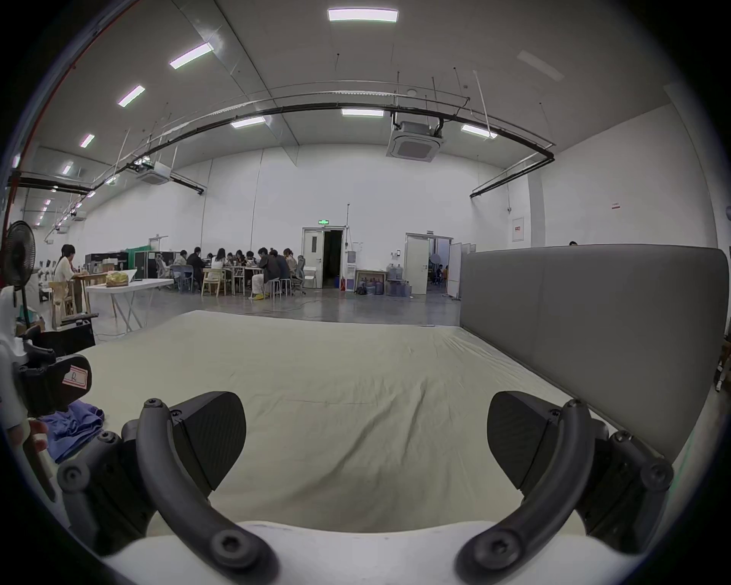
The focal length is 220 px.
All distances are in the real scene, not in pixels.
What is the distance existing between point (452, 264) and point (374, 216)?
10.480ft

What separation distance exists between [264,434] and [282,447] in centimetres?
5.8

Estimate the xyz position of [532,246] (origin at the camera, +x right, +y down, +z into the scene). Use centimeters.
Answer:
(595.0, -164.8, 610.5)

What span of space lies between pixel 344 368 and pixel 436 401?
1.144 ft

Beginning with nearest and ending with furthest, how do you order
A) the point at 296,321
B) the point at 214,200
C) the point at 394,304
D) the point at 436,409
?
1. the point at 436,409
2. the point at 296,321
3. the point at 394,304
4. the point at 214,200

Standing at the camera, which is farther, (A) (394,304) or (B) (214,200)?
(B) (214,200)

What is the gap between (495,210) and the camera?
23.839ft

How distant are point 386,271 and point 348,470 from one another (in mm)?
6803

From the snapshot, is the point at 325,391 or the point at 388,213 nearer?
the point at 325,391

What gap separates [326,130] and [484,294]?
24.568 feet

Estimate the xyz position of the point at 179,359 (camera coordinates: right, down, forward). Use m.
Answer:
(-0.728, 0.261, 0.614)

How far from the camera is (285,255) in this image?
567.9 centimetres

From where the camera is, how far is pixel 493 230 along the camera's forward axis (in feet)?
24.170

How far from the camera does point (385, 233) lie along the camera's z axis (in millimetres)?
7296

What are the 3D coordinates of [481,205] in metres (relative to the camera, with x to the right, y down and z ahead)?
(4.534, -3.394, 7.239)

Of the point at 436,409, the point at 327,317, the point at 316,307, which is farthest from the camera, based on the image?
the point at 316,307

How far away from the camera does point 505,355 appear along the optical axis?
2.881ft

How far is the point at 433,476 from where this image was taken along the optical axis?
0.980 ft

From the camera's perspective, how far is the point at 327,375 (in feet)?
2.290

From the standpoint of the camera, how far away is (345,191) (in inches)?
277.75

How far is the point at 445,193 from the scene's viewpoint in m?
7.162

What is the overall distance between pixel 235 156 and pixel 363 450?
999.1cm

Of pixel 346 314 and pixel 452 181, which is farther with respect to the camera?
pixel 452 181
